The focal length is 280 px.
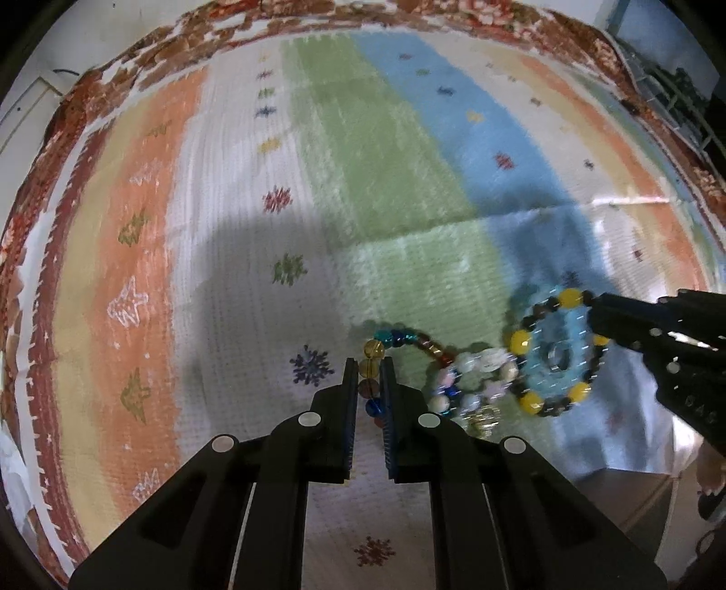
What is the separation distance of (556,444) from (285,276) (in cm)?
20.6

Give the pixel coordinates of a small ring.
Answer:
(556, 361)

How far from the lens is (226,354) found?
0.472 ft

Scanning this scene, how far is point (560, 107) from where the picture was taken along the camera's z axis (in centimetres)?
26.2

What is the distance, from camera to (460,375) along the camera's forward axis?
148 millimetres

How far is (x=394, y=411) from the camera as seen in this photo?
0.282ft

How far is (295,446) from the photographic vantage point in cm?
6.8

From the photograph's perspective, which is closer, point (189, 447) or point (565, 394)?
point (189, 447)

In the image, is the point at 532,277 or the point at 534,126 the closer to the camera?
the point at 532,277

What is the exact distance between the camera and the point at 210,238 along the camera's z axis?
167mm

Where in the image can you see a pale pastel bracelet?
(472, 377)

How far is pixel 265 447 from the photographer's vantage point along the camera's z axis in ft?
0.216

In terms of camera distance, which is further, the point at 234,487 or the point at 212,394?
the point at 212,394

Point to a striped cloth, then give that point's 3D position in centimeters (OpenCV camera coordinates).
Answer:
[227,254], at (-9.1, -3.0, 16.4)

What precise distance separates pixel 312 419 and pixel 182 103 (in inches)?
15.37

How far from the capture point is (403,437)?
0.075 m

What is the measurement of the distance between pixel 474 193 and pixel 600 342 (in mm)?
142

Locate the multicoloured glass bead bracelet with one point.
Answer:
(373,348)

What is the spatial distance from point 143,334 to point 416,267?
0.188 metres

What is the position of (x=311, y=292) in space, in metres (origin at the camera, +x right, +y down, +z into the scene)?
(-0.032, -0.005, 0.158)

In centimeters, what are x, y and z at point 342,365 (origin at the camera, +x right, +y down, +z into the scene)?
(-1.3, 3.5, 14.6)
